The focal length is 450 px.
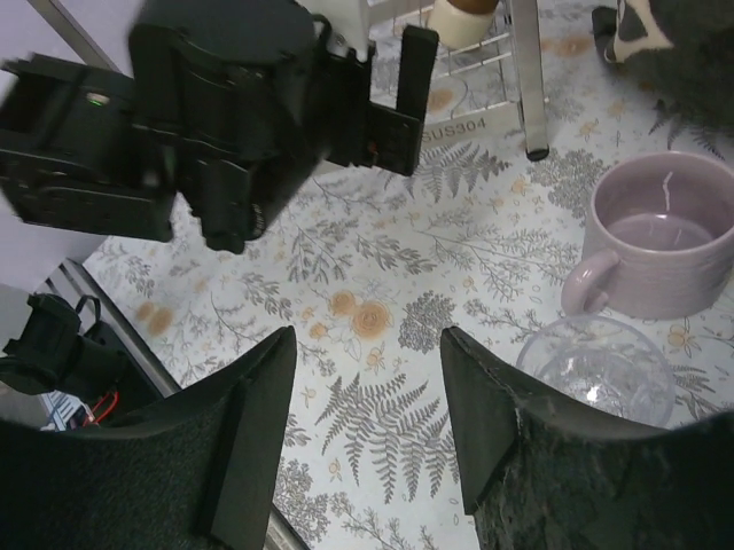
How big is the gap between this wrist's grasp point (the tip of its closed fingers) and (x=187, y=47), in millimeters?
129

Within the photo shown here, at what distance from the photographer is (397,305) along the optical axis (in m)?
0.44

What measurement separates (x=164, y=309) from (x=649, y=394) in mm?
531

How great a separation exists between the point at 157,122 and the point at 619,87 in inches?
18.61

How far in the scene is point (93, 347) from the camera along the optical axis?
0.50 meters

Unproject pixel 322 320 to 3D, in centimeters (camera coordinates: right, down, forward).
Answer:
(-5.0, 4.1, 46.6)

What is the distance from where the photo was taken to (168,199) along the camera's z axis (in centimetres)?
22.8

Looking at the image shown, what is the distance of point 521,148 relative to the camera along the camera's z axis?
0.48m

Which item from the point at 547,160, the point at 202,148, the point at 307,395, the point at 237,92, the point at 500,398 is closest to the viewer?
the point at 500,398

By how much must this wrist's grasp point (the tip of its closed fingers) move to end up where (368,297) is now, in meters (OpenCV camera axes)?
(-0.002, -0.001, 0.310)

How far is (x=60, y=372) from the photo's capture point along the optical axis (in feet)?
1.49

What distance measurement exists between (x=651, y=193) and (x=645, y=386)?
5.79 inches

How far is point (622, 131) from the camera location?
1.457ft

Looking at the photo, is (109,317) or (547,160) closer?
(547,160)

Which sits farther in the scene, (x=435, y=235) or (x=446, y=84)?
(x=446, y=84)

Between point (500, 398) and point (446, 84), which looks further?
point (446, 84)

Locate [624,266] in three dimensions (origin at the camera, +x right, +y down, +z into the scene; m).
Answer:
(0.173, -0.009, 0.304)

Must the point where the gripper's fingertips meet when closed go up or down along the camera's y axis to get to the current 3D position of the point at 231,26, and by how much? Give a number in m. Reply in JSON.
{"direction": "up", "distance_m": 0.117}

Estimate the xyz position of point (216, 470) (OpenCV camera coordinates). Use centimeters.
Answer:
(-2.6, 3.2, 7.4)

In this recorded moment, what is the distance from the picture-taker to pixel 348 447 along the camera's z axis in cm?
38.6

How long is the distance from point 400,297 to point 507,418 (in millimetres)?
365

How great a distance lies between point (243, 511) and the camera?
0.09 m

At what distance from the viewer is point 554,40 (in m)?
0.55

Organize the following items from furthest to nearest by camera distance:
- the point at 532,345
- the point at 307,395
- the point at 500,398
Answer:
1. the point at 307,395
2. the point at 532,345
3. the point at 500,398

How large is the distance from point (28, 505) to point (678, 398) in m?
0.37

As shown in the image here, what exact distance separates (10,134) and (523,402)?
23.3 cm

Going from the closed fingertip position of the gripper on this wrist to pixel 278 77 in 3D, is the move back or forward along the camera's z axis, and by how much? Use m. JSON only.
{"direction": "forward", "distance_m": 0.029}
